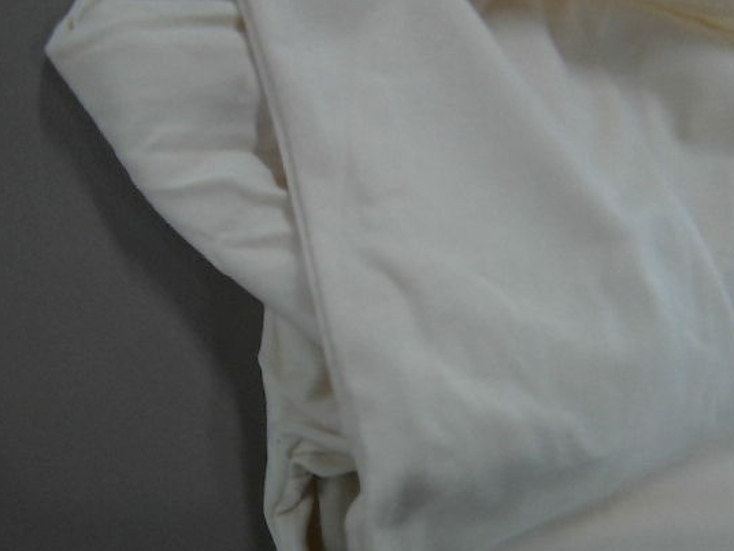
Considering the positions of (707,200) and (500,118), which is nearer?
(500,118)

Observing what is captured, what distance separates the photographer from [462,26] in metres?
0.177

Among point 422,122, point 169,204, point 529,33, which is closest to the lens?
point 169,204

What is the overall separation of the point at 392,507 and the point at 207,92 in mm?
104

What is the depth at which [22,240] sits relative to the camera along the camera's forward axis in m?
0.153

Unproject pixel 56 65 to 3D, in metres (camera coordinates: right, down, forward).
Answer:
(-0.074, -0.050, 0.152)

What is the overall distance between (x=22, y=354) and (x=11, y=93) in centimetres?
6.4

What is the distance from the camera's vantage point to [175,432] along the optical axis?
157 mm

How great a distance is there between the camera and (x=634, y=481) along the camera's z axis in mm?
177

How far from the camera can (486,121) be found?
172mm

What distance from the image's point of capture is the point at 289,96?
15.3 centimetres

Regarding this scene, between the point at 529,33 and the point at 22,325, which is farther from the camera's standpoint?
the point at 529,33

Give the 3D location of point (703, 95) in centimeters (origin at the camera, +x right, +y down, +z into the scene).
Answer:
(10.5, -5.6, 20.5)

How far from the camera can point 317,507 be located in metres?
0.151

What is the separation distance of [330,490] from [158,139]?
0.303 feet

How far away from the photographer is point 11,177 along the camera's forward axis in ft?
0.505

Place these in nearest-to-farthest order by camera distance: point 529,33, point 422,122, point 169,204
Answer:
1. point 169,204
2. point 422,122
3. point 529,33

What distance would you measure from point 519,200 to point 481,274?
0.027 metres

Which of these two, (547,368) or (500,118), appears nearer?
(547,368)

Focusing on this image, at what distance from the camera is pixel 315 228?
14.5 cm

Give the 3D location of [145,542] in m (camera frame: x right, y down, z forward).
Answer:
(-0.054, 0.066, 0.153)

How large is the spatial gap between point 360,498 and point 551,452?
4.7 cm

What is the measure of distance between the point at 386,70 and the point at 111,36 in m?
0.067
